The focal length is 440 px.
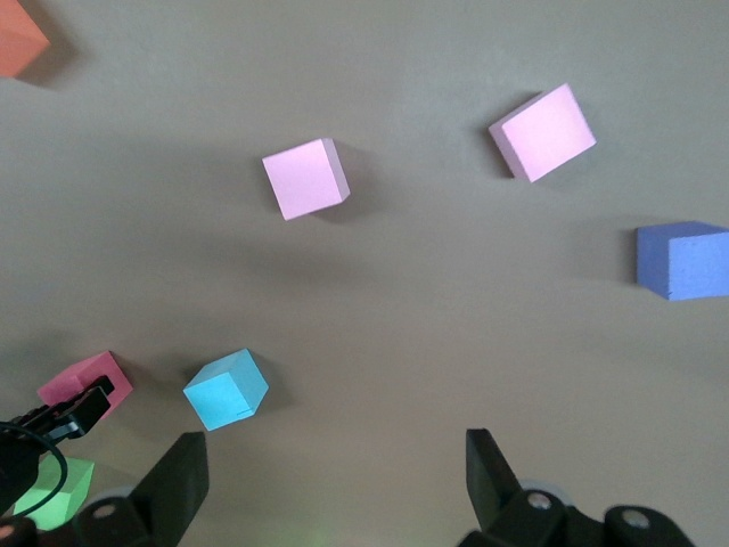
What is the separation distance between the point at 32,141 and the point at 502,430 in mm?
630

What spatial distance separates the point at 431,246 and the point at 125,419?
0.459 meters

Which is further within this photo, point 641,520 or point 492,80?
point 492,80

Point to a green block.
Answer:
(52,489)

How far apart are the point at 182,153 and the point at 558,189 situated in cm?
39.4

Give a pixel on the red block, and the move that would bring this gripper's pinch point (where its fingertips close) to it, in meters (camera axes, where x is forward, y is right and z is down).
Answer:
(83, 383), offset (0.325, -0.307, 0.061)

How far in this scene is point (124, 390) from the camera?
535 mm

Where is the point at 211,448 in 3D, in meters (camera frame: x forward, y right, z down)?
(0.580, -0.206, 0.229)

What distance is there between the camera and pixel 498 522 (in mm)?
97

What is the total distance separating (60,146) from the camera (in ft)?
1.561

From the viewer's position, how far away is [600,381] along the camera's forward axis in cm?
50.4

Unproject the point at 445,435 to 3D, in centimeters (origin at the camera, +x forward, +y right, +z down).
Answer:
(54.3, 9.7, 19.8)

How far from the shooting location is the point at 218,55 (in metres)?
0.436

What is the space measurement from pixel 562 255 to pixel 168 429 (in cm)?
53.1

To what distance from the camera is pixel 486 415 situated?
0.530 metres

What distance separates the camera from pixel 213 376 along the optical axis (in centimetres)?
48.1

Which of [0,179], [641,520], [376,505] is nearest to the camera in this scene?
[641,520]

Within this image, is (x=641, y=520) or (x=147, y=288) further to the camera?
(x=147, y=288)

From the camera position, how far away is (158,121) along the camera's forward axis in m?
0.459
